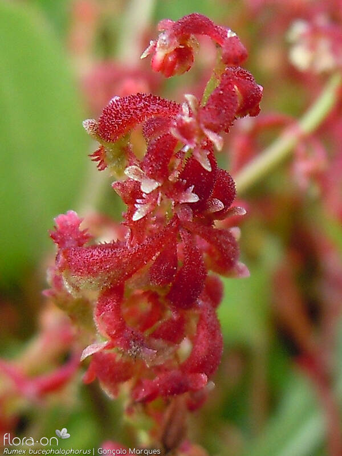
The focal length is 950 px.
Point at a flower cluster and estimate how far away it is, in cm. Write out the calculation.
Position in the image: (161, 228)
Opposite edges: (135, 402), (195, 14)
Apparent size = sqrt((195 - 135)^2 + (402 - 14)^2) = 393 px
Actual size: about 1.8 cm
Depth = focal length * actual size / apparent size = 950 * 1.8 / 393 = 4.4 cm
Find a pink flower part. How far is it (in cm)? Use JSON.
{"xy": [113, 257], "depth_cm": 4.3}
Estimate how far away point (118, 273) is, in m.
0.043
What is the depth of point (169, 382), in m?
0.044
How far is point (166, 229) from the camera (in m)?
0.043
